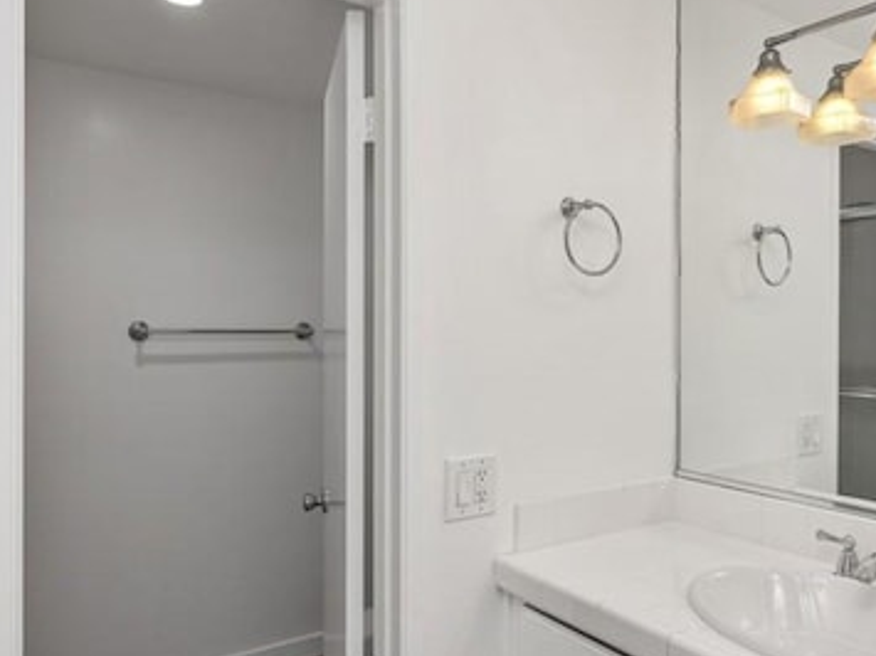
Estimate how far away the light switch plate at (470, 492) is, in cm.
152.3
